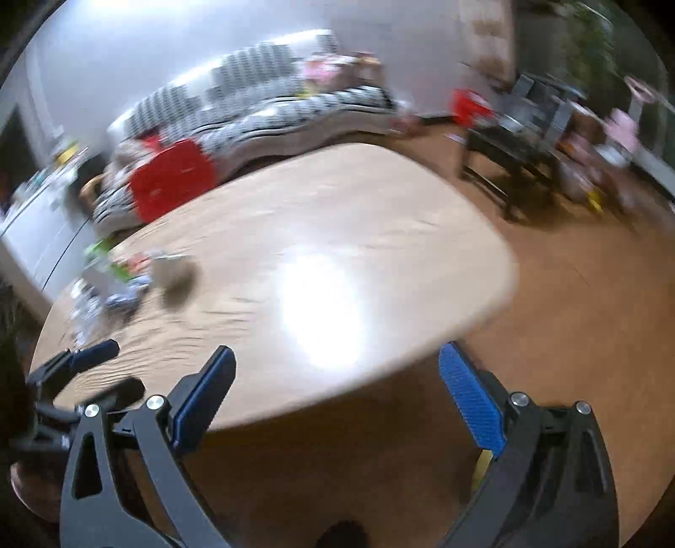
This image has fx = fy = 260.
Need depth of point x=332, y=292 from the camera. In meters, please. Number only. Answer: 0.275
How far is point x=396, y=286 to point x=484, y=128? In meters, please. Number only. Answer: 1.274
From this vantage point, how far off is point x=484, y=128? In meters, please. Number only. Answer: 1.010
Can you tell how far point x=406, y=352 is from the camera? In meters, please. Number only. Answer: 0.214
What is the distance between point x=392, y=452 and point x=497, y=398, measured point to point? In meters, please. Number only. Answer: 0.577
